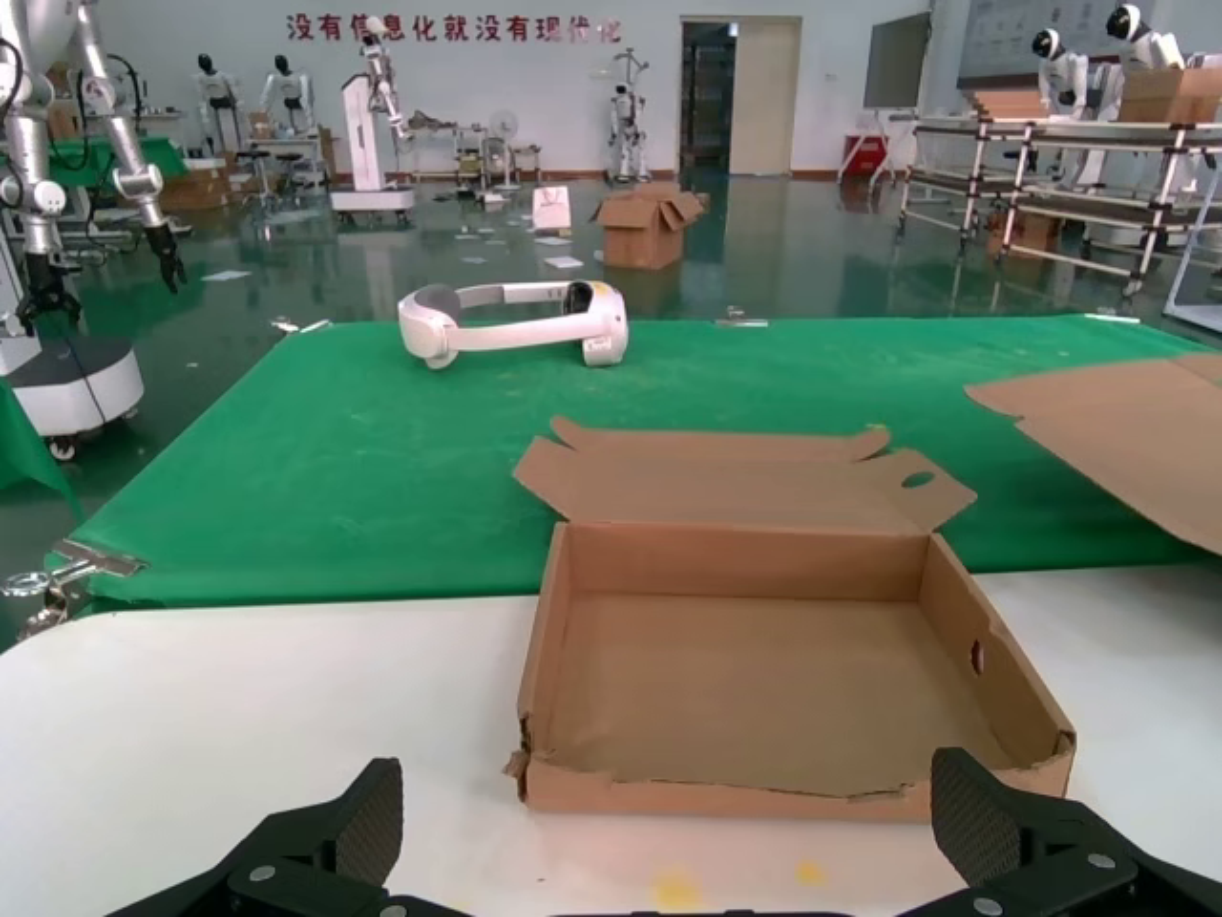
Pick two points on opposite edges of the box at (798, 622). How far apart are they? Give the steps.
Actual span ≈ 23.4 cm
Opposite edges: (536, 614), (1006, 629)
Span in pixels = √((1006 - 536)² + (629 - 614)²) = 470 px
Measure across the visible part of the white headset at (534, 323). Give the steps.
Actual span ≈ 26.7 cm
Opposite edges: (400, 325), (627, 323)
Span in pixels = √((627 - 400)² + (325 - 323)²) = 227 px
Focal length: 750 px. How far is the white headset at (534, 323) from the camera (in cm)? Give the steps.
Distance from the camera = focal length · actual span / span in pixels = 750 · 26.7 / 227 = 88.2 cm
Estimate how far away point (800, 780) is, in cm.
34.4
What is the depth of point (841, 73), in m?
6.374
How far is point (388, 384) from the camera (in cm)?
86.9
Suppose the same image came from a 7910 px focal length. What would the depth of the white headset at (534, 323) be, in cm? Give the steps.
Distance from the camera = focal length · actual span / span in pixels = 7910 · 26.7 / 227 = 930.4 cm
